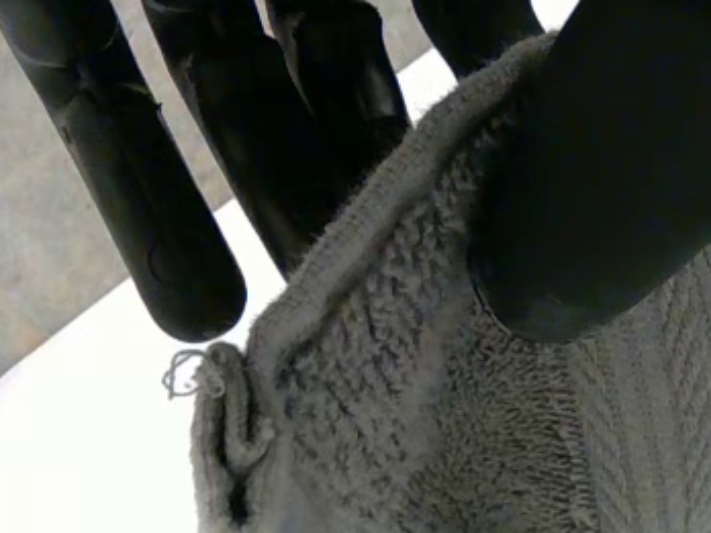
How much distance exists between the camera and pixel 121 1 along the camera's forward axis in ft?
2.10

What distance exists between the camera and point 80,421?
0.55 m

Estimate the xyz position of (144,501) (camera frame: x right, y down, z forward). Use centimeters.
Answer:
(-10.9, 12.3, 42.0)

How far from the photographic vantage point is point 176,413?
473 millimetres

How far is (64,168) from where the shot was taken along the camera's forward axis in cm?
67.3

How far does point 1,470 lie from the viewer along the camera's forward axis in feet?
1.85

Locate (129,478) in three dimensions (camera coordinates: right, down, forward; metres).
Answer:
(-0.124, 0.118, 0.448)

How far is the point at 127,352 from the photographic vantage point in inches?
23.19

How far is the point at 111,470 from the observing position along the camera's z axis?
1.533 ft

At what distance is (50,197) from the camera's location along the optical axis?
678mm

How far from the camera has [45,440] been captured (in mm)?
556

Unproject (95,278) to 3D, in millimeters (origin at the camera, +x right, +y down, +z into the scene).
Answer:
(-222, 12, 710)
